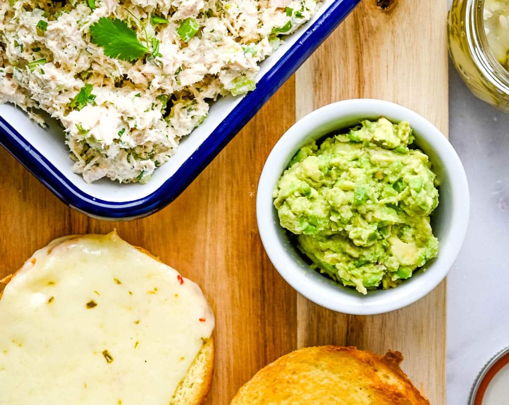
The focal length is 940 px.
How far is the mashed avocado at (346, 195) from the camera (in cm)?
39.5
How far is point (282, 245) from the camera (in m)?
0.408
